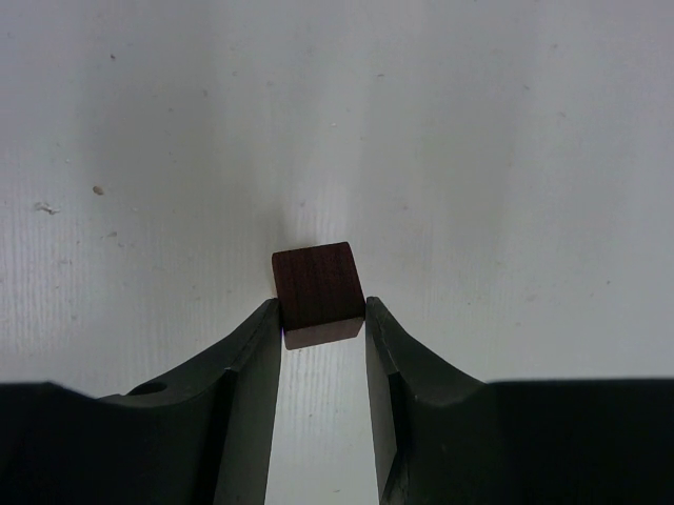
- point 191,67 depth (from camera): 0.22 m
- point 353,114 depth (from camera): 0.25 m
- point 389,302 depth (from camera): 0.27 m
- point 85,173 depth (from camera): 0.22 m
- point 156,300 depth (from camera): 0.24 m
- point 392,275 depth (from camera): 0.27 m
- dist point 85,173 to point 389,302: 0.19 m
